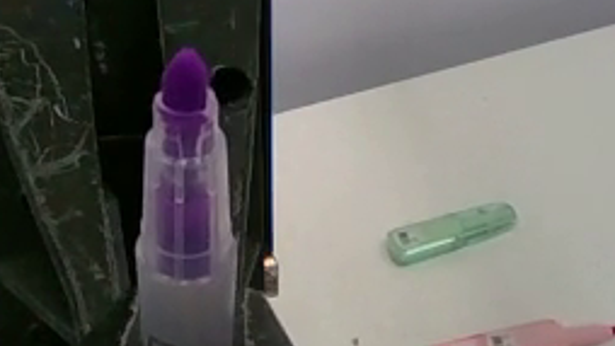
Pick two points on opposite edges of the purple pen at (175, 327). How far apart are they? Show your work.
Real size ≈ 1.1 cm
Endpoints: (141, 327), (233, 327)
Apparent size = 233 - 141 = 92 px
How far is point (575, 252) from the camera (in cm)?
59.5
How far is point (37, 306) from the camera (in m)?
0.180
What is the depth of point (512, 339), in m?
0.544
